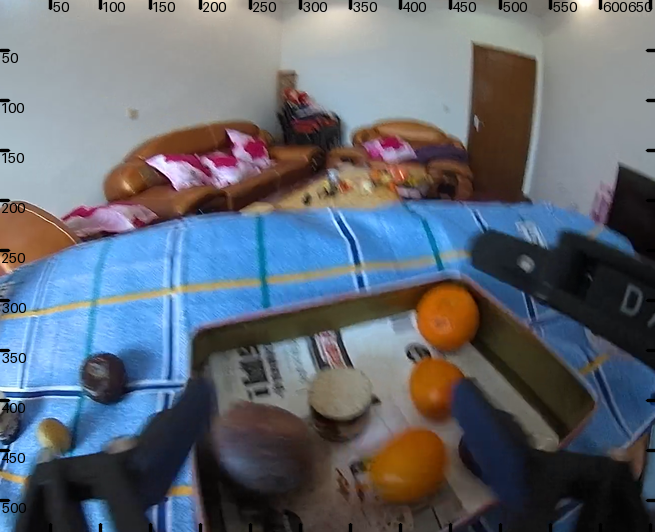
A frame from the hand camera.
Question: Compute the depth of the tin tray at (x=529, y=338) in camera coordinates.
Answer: About 16 cm

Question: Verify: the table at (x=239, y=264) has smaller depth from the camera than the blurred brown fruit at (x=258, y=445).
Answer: No

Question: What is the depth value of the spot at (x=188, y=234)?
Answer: About 25 cm

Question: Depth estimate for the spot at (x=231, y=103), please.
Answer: About 302 cm

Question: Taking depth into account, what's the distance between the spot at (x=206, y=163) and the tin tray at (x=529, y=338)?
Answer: About 239 cm

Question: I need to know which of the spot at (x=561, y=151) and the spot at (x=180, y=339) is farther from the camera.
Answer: The spot at (x=561, y=151)

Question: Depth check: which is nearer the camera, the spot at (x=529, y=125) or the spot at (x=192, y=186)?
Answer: The spot at (x=192, y=186)

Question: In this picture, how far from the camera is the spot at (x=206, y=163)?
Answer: About 213 cm

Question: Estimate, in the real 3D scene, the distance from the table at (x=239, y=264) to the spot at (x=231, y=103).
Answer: About 349 cm

